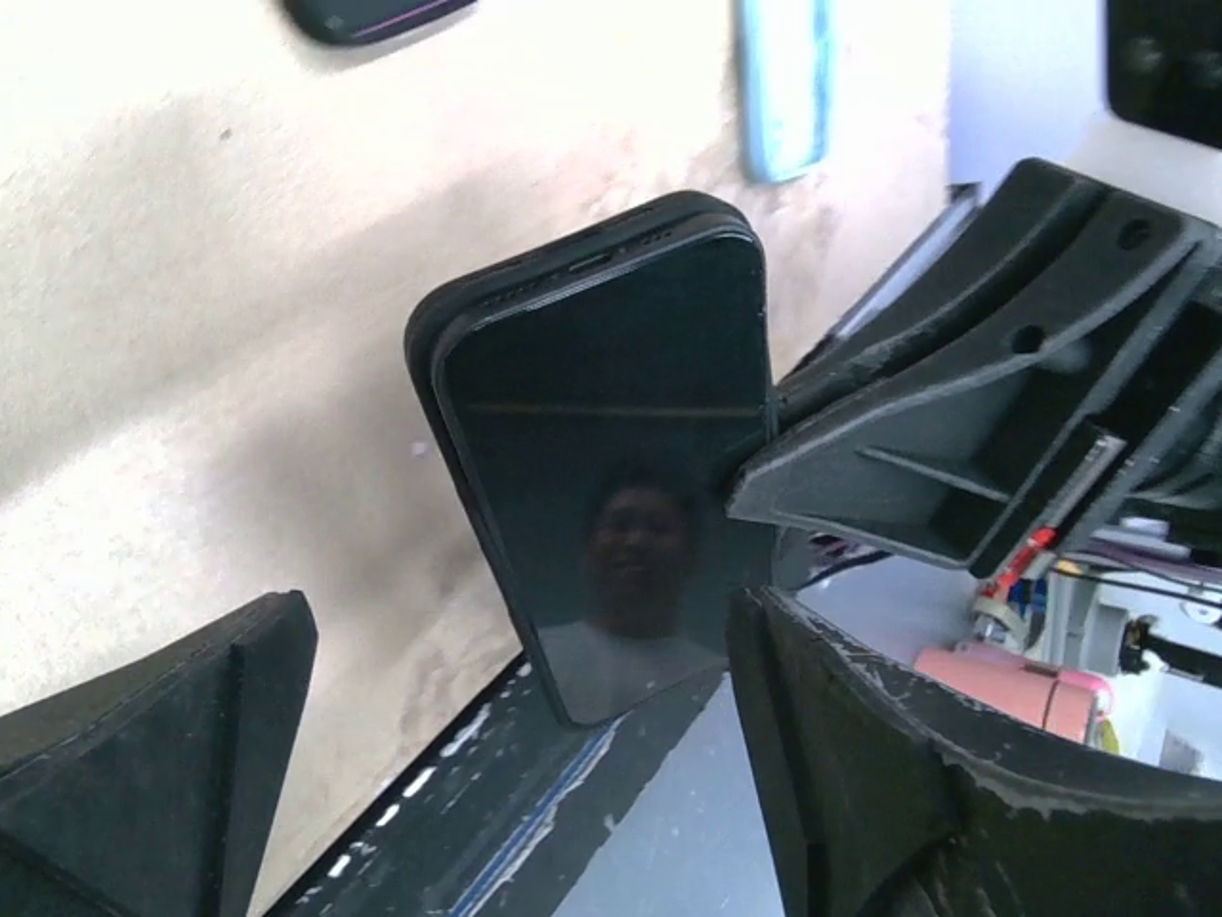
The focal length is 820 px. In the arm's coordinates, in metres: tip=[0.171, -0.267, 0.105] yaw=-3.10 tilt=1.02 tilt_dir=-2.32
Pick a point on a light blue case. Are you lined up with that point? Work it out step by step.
Light blue case: pixel (776, 46)
Spot straight below the gripper: (236, 511)
Error right in the picture ≈ 0.272 m
Error up in the picture ≈ 0.172 m
Picture right, in the arm's axes = (cos(yaw), sin(yaw)) = (cos(-3.10), sin(-3.10)) = (-0.999, -0.042)
Picture up, in the arm's axes = (-sin(yaw), cos(yaw)) = (0.042, -0.999)
Move = error right · picture right + error up · picture up = 0.272 · (-0.999, -0.042) + 0.172 · (0.042, -0.999) = (-0.265, -0.183) m
Target = tip + move = (0.171, -0.267) + (-0.265, -0.183) = (-0.094, -0.450) m
Distance to move = √((-0.265)² + (-0.183)²) = 0.322 m
Lined up (within 0.02 m)? 0.322 ≥ 0.02, so no
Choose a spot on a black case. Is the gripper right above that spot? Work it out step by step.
Black case: pixel (556, 268)
Spot straight below the gripper: (236, 511)
Error right in the picture ≈ 0.016 m
Error up in the picture ≈ 0.059 m
Picture right, in the arm's axes = (cos(yaw), sin(yaw)) = (cos(-3.10), sin(-3.10)) = (-0.999, -0.042)
Picture up, in the arm's axes = (-sin(yaw), cos(yaw)) = (0.042, -0.999)
Move = error right · picture right + error up · picture up = 0.016 · (-0.999, -0.042) + 0.059 · (0.042, -0.999) = (-0.014, -0.060) m
Target = tip + move = (0.171, -0.267) + (-0.014, -0.060) = (0.157, -0.327) m
Distance to move = √((-0.014)² + (-0.060)²) = 0.062 m
Lined up (within 0.02 m)? 0.062 ≥ 0.02, so no
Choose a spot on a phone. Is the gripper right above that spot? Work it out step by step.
Phone: pixel (590, 371)
Spot straight below the gripper: (236, 511)
Error right in the picture ≈ 0.027 m
Error up in the picture ≈ 0.040 m
Picture right, in the arm's axes = (cos(yaw), sin(yaw)) = (cos(-3.10), sin(-3.10)) = (-0.999, -0.042)
Picture up, in the arm's axes = (-sin(yaw), cos(yaw)) = (0.042, -0.999)
Move = error right · picture right + error up · picture up = 0.027 · (-0.999, -0.042) + 0.040 · (0.042, -0.999) = (-0.025, -0.041) m
Target = tip + move = (0.171, -0.267) + (-0.025, -0.041) = (0.146, -0.308) m
Distance to move = √((-0.025)² + (-0.041)²) = 0.048 m
Lined up (within 0.02 m)? 0.048 ≥ 0.02, so no
